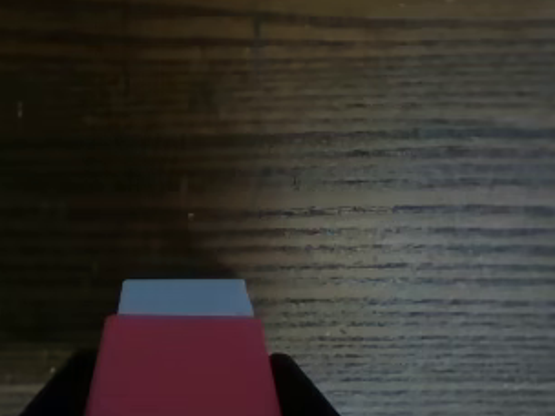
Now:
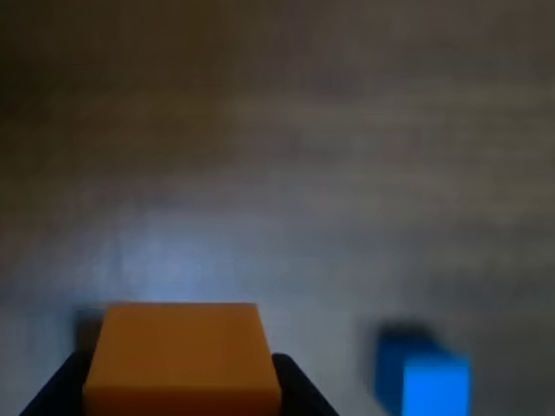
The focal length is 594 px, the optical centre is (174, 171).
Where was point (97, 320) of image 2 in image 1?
[152, 221]
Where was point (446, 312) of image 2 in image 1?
out of view
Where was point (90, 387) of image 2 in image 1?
on the gripper
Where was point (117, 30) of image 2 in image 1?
out of view
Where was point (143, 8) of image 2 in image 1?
out of view
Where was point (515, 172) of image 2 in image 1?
out of view
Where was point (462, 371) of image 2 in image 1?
out of view
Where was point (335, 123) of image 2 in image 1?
out of view
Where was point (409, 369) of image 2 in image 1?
out of view
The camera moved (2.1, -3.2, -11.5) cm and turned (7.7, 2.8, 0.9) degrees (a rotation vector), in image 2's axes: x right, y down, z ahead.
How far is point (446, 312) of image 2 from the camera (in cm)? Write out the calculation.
In image 1: out of view, so can't triangulate
Depth ≈ 24.6 cm
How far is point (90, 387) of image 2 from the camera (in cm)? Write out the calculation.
In image 1: it moves with the camera, so can't triangulate
Depth ≈ 8.1 cm
